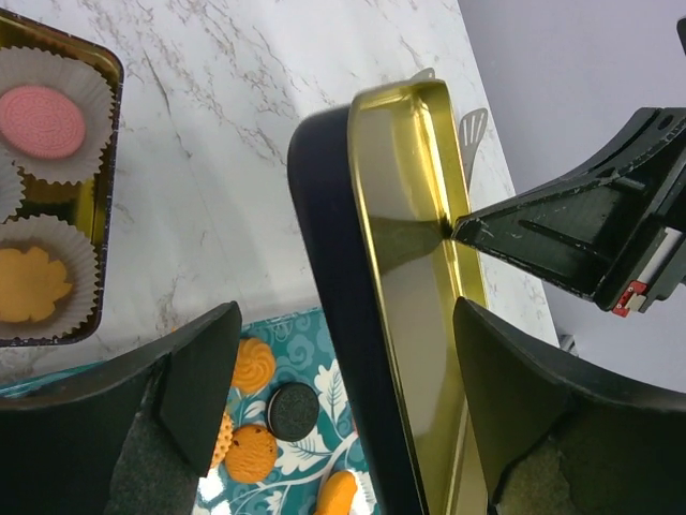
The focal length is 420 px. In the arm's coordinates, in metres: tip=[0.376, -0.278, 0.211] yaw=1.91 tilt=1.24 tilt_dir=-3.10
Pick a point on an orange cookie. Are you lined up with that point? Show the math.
Orange cookie: pixel (251, 455)
Spot straight below the gripper: (167, 337)
Gap right in the picture ≈ 0.067 m
Gap up in the picture ≈ -0.084 m
Picture right, in the arm's axes = (cos(yaw), sin(yaw)) = (cos(1.91), sin(1.91)) = (-0.333, 0.943)
Picture up, in the arm's axes = (-sin(yaw), cos(yaw)) = (-0.943, -0.333)
Move = gap right × picture right + gap up × picture up = 0.067 × (-0.333, 0.943) + (-0.084) × (-0.943, -0.333) = (0.057, 0.091) m
New position = tip + move = (0.376, -0.278) + (0.057, 0.091) = (0.433, -0.187) m
Length of the move = √(0.057² + 0.091²) = 0.107 m
Lined up (within 0.02 m)? 0.107 ≥ 0.02, so no
